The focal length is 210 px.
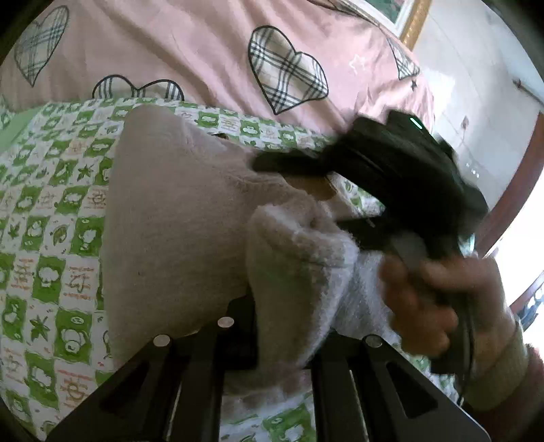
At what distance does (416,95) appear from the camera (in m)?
0.47

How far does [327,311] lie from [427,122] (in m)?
0.84

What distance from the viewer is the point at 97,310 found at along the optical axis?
0.12 metres

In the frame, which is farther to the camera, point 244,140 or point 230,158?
point 244,140

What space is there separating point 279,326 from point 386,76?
69.1cm

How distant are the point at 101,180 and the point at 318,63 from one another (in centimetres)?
46.5

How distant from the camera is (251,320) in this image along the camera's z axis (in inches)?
3.40

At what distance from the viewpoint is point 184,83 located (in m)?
0.31

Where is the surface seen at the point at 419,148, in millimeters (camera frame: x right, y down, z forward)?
(86, -46, 90)

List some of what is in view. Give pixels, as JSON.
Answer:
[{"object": "fleece garment", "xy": [177, 218]}, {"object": "bed", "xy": [41, 211]}]

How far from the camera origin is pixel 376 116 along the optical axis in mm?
488

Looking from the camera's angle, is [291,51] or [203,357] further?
[291,51]

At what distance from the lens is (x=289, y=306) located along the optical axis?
0.08 meters

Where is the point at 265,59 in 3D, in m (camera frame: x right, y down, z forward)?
(-0.005, -0.335, 0.319)

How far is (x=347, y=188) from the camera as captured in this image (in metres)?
0.35

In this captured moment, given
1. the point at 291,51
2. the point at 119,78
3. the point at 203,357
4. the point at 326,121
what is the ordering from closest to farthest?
the point at 203,357
the point at 119,78
the point at 291,51
the point at 326,121

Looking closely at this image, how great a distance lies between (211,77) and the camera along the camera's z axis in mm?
319

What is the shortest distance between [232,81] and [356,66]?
1.071 ft
